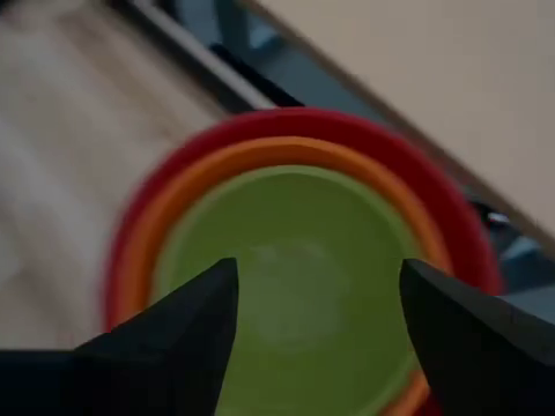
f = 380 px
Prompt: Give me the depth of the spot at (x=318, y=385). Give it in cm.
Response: Around 25.7 cm

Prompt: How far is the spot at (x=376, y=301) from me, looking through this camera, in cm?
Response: Around 27.5 cm

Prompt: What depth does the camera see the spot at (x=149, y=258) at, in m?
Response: Around 0.265 m

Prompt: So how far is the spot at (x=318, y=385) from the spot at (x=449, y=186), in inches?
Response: Around 6.5 in

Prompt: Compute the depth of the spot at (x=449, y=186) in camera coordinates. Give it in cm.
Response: Around 26.3 cm

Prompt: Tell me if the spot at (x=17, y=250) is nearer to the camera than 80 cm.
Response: Yes

